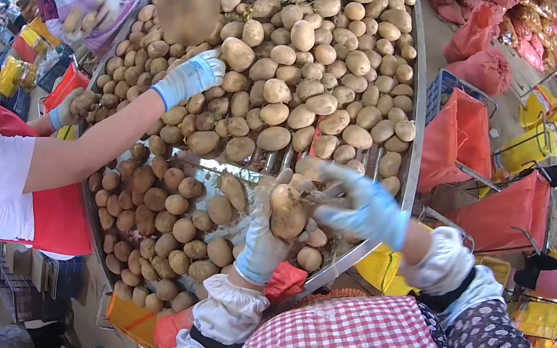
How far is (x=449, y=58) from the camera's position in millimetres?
1300

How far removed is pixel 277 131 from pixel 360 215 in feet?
0.886

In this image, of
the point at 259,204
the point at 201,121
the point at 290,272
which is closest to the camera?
the point at 259,204

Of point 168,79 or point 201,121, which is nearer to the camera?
point 168,79

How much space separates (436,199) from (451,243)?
120.4 centimetres

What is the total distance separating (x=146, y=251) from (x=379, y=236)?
1.584 feet

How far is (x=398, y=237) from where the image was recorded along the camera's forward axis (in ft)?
0.874

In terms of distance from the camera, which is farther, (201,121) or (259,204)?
(201,121)

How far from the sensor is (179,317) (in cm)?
41.3

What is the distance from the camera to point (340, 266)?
421 mm

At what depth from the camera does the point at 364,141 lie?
0.488 meters

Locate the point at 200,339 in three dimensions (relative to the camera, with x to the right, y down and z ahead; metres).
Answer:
(-0.115, 0.250, 0.275)

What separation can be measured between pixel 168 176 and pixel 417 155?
547 mm

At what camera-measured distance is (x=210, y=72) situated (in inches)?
17.31

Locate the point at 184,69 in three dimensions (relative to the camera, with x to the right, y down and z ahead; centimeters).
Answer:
(-19.0, -21.0, 41.7)

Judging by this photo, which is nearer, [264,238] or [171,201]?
[264,238]

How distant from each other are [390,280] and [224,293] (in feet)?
1.309

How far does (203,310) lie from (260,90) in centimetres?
44.1

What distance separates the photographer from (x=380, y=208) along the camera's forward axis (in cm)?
28.1

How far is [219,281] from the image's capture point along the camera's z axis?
0.322 metres

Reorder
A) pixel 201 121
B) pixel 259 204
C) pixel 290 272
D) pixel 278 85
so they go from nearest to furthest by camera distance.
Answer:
pixel 259 204 < pixel 290 272 < pixel 278 85 < pixel 201 121

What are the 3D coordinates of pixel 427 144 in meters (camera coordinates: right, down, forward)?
(0.538, -0.099, 0.721)

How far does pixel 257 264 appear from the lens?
1.025 ft
